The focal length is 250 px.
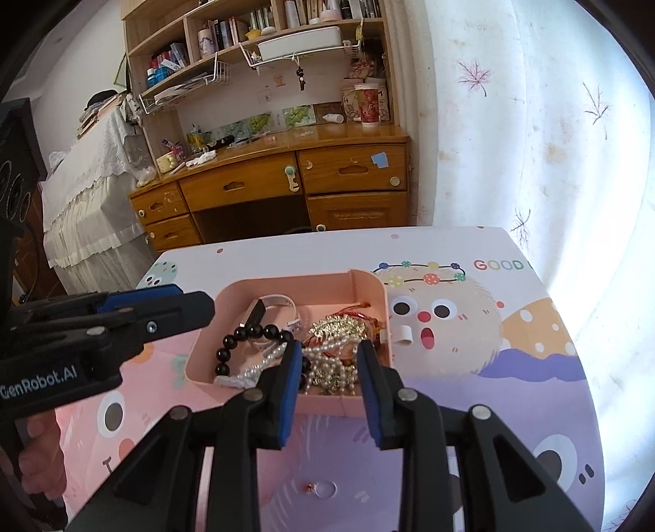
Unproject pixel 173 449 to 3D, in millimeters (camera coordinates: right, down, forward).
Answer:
(-41, 44, 46)

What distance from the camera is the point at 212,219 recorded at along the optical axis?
39.59 inches

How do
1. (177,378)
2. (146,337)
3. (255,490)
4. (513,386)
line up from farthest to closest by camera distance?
(177,378) > (513,386) > (146,337) > (255,490)

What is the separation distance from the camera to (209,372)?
8.48 inches

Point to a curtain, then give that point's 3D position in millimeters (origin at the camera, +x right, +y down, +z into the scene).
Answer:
(512, 123), at (287, -249, 252)

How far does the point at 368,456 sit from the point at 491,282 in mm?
245

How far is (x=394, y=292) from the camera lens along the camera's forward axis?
283 mm

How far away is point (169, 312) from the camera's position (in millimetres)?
97

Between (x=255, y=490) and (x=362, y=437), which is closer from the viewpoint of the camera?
(x=255, y=490)

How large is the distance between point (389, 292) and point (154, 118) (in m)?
1.434

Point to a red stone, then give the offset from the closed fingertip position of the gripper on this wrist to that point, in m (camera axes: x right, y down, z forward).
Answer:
(324, 487), offset (-0.005, 0.121, 0.015)

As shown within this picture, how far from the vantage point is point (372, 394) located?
0.081 m

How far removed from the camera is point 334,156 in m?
0.697

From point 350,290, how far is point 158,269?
0.386 metres

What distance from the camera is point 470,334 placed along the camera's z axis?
223mm

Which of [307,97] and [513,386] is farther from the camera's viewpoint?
[307,97]

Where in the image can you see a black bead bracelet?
(242, 334)

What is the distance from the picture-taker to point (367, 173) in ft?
2.370

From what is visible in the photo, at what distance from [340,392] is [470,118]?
435mm

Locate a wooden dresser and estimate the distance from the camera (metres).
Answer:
(287, 184), 0.777 metres

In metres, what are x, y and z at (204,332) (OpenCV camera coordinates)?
(-0.122, 0.049, 0.222)
